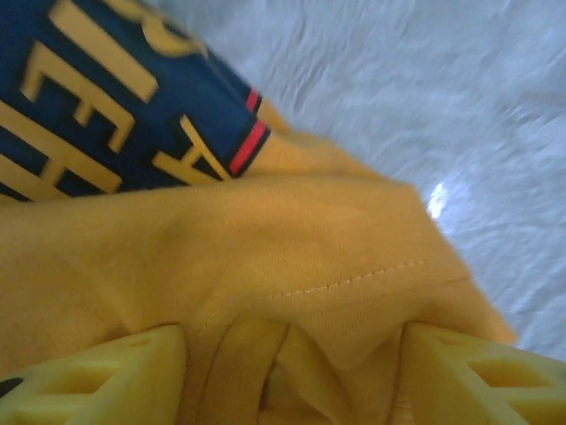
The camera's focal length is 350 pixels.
**Question:** I want to know how far the spot at pixel <140, 245> is from the camera. No need to be exact.
**Answer:** Depth: 8 cm.

**Question:** What's the z-distance of the spot at pixel <68, 146> from the camera? No need to be exact.
**Answer:** The spot at pixel <68, 146> sits about 8 cm away.

**Question:** How distant is the spot at pixel <425, 370> from the spot at pixel <140, 245>? No need to be exact.
**Answer:** Around 7 cm.

**Question:** I want to know how far the spot at pixel <425, 370> is from the camera. No need to be exact.
**Answer:** It's about 8 cm away.

**Question:** What's the depth to the spot at pixel <107, 106>? No need to be exact.
**Answer:** Somewhere near 8 cm.

**Question:** Is the spot at pixel <374, 111> farther from the camera than the spot at pixel <82, 47>, or is it the other way around?
**Answer:** Farther: the spot at pixel <374, 111>

